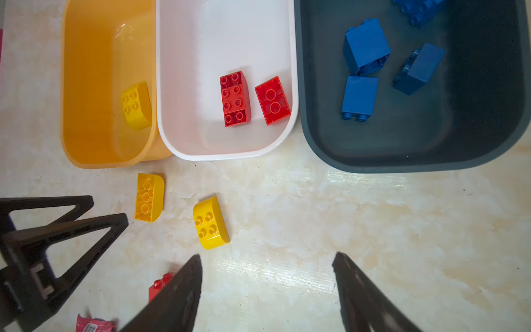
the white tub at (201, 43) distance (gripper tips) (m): 0.296
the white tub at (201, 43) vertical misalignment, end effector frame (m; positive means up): 0.107
